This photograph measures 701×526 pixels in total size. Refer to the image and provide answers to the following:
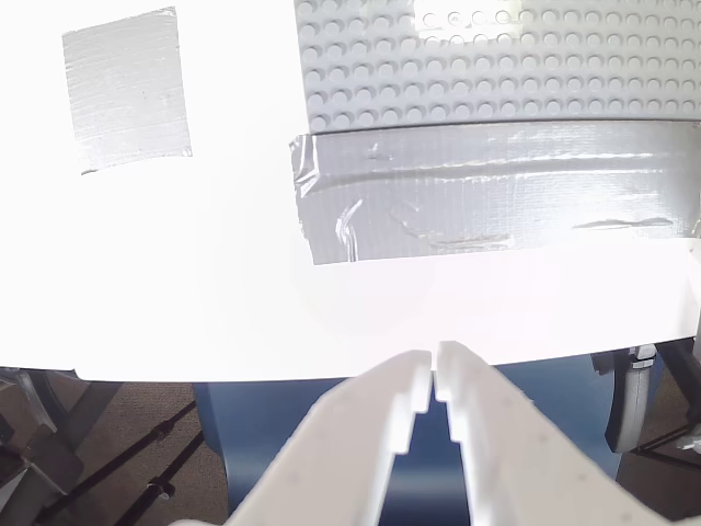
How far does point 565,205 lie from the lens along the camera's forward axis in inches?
8.63

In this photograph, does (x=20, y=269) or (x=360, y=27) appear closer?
(x=360, y=27)

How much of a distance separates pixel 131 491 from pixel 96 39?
1.25 metres

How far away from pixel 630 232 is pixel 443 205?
0.08 metres

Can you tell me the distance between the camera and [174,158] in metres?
0.22

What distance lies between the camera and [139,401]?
1015mm

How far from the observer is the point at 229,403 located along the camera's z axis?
56.5 centimetres

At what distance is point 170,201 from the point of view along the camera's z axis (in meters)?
0.22

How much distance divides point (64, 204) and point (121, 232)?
31 millimetres

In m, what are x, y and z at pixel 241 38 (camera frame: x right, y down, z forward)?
(-0.046, -0.072, 0.199)

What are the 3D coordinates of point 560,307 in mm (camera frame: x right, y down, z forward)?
(80, 30, 236)

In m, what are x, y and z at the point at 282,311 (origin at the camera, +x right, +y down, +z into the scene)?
(-0.036, 0.031, 0.241)

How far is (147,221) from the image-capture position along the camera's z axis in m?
0.23

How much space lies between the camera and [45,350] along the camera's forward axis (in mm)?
256

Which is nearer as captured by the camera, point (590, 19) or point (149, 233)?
point (590, 19)

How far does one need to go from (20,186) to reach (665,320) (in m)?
0.30

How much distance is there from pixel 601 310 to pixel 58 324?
0.830 ft

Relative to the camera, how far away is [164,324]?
24.6cm

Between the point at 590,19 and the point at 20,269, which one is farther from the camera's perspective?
the point at 20,269

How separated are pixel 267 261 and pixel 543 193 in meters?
0.11

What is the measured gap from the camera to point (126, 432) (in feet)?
3.46
